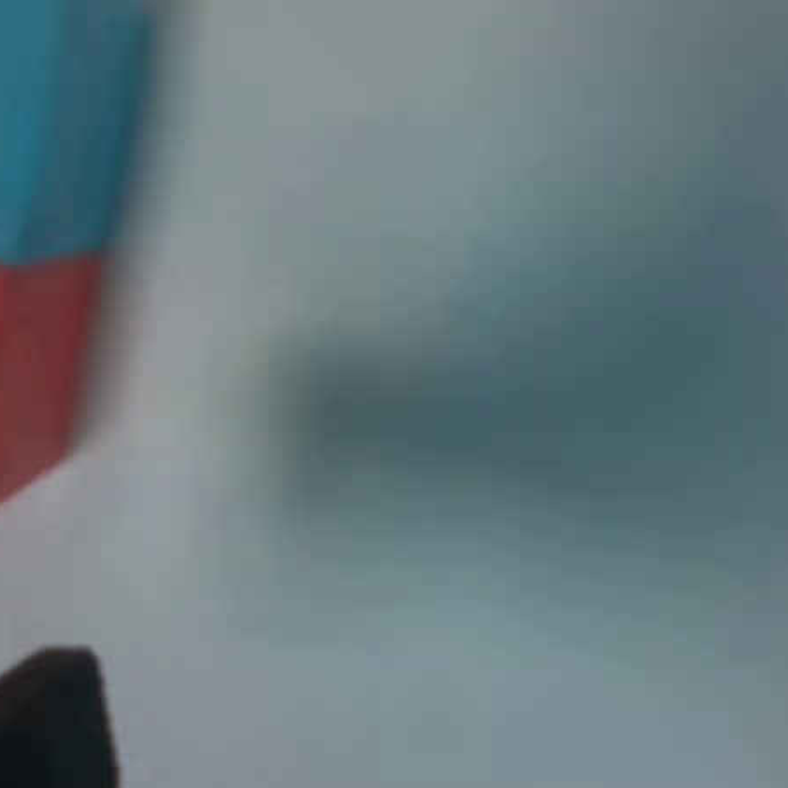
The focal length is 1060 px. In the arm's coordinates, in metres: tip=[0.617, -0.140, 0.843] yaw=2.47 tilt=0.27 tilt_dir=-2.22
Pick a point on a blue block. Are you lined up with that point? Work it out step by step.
Blue block: pixel (35, 149)
Where the gripper would land: (498, 533)
Error right in the picture ≈ -0.068 m
Error up in the picture ≈ 0.063 m
Picture right, in the arm's axes = (cos(yaw), sin(yaw)) = (cos(2.47), sin(2.47)) = (-0.783, 0.622)
Picture up, in the arm's axes = (-sin(yaw), cos(yaw)) = (-0.622, -0.783)
Move = error right × picture right + error up × picture up = -0.068 × (-0.783, 0.622) + 0.063 × (-0.622, -0.783) = (0.014, -0.092) m
New position = tip + move = (0.617, -0.140) + (0.014, -0.092) = (0.631, -0.232) m
Length of the move = √(0.014² + (-0.092)²) = 0.093 m
Lined up (within 0.02 m)? 0.093 ≥ 0.02, so no
